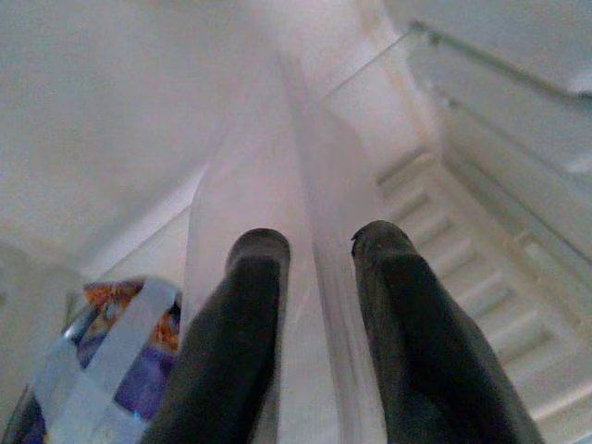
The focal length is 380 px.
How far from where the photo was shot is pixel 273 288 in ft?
0.23

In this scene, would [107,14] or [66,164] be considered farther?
[66,164]

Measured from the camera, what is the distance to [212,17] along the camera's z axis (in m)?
0.23

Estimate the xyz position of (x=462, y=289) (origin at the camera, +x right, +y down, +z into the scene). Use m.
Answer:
(0.122, 0.051, 0.272)

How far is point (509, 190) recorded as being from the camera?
0.27 m

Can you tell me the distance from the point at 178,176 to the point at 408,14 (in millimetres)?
194

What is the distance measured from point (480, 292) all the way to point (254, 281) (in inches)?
9.57

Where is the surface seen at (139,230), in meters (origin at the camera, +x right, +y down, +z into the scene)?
(-0.132, 0.010, 0.317)

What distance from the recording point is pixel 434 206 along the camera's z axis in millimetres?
315

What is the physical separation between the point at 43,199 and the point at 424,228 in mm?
296

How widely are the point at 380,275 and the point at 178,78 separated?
218mm

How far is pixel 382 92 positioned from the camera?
0.28 meters

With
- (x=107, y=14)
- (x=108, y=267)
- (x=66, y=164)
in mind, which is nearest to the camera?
(x=107, y=14)

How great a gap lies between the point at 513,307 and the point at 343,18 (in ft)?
0.73

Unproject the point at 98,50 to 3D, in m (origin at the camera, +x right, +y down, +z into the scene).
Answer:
(-0.116, -0.100, 0.221)

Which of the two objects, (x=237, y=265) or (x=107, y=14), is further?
(x=107, y=14)

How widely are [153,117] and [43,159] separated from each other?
8.2 cm

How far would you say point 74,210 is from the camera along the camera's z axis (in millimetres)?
291

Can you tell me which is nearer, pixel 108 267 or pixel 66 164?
pixel 66 164

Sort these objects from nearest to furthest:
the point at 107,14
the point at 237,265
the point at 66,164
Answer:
the point at 237,265
the point at 107,14
the point at 66,164

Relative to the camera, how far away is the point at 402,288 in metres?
0.07

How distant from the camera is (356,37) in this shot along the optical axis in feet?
0.83

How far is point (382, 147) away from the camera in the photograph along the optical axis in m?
0.32
